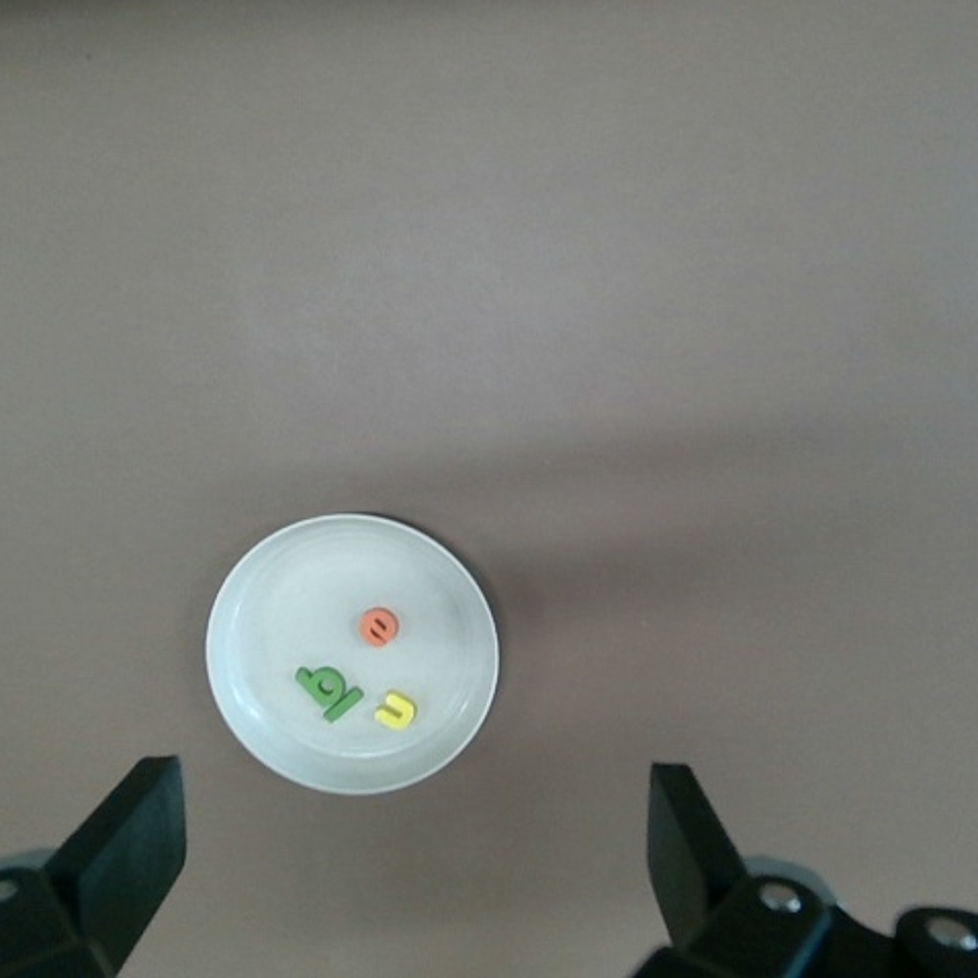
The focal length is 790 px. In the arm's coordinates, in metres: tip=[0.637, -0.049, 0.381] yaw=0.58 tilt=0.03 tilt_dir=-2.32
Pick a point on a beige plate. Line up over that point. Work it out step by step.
Beige plate: pixel (277, 610)
Spot straight below the gripper: (471, 508)
Error right in the picture ≈ -0.137 m
Error up in the picture ≈ -0.070 m
Picture right, in the arm's axes = (cos(yaw), sin(yaw)) = (cos(0.58), sin(0.58)) = (0.836, 0.548)
Picture up, in the arm's axes = (-sin(yaw), cos(yaw)) = (-0.548, 0.836)
Move = error right · picture right + error up · picture up = -0.137 · (0.836, 0.548) + (-0.070) · (-0.548, 0.836) = (-0.076, -0.134) m
Target = tip + move = (0.637, -0.049) + (-0.076, -0.134) = (0.561, -0.183) m
Distance to move = √((-0.076)² + (-0.134)²) = 0.154 m
Lined up already (within 0.02 m)? 0.154 ≥ 0.02, so no
